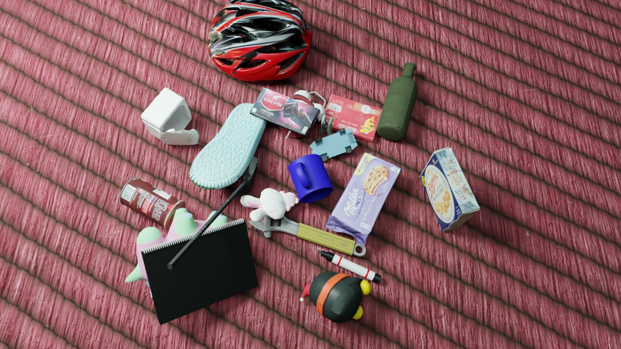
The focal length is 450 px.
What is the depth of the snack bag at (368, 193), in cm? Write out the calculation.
Endpoints: (381, 159), (346, 233)
Real size ≈ 18.4 cm
Size in pixels = √((381 − 346)² + (233 − 159)²) = 82 px
Distance = focal length × real size ÷ size in pixels = 450 × 18.4 ÷ 82 = 101.0 cm
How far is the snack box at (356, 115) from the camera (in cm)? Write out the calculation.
Endpoints: (325, 110), (377, 126)
Real size ≈ 13.2 cm
Size in pixels = √((377 − 325)² + (126 − 110)²) = 54 px
Distance = focal length × real size ÷ size in pixels = 450 × 13.2 ÷ 54 = 110.0 cm
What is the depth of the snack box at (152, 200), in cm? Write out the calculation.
Endpoints: (123, 187), (173, 216)
Real size ≈ 12.7 cm
Size in pixels = √((173 − 123)² + (216 − 187)²) = 58 px
Distance = focal length × real size ÷ size in pixels = 450 × 12.7 ÷ 58 = 98.5 cm
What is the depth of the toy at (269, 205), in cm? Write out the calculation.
Endpoints: (249, 214), (298, 199)
Real size ≈ 11.3 cm
Size in pixels = √((298 − 249)² + (214 − 199)²) = 51 px
Distance = focal length × real size ÷ size in pixels = 450 × 11.3 ÷ 51 = 99.7 cm
